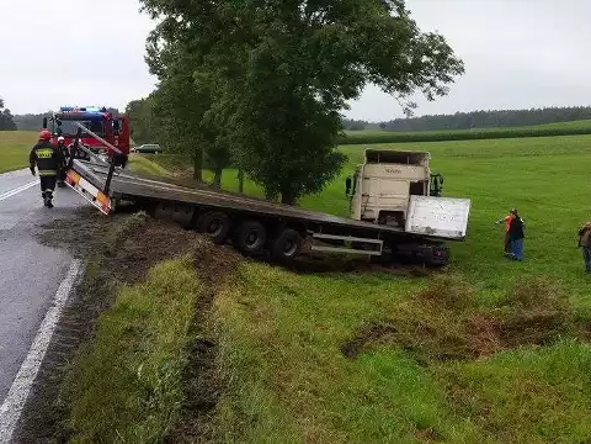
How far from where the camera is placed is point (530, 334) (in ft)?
31.3

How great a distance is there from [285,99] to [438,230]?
614 cm

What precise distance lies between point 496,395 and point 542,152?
213ft

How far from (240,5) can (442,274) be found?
366 inches

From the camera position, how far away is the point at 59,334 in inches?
230

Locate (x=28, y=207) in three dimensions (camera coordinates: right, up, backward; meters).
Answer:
(-5.74, 0.31, -13.73)

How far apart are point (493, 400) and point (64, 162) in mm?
10129

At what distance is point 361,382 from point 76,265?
13.3 ft

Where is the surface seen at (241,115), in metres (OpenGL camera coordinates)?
(-1.64, 3.26, -19.78)

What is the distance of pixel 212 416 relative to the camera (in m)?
4.59

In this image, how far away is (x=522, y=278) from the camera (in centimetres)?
1504

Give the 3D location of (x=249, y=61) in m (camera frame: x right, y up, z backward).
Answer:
(-1.31, 4.54, -18.29)

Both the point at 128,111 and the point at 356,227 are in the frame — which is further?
the point at 128,111

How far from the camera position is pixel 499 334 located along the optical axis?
956 cm

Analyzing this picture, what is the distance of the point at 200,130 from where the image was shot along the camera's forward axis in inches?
1193

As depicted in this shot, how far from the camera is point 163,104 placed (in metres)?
31.1

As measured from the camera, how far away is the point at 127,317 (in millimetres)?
6126

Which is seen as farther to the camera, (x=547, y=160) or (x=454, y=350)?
(x=547, y=160)

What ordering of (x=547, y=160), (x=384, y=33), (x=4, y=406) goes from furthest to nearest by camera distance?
(x=547, y=160), (x=384, y=33), (x=4, y=406)

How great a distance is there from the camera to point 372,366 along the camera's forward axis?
715 centimetres

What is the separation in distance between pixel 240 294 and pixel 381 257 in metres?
8.06

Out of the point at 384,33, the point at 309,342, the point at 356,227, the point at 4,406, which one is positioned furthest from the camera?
the point at 384,33

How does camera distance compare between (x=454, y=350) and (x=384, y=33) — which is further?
(x=384, y=33)
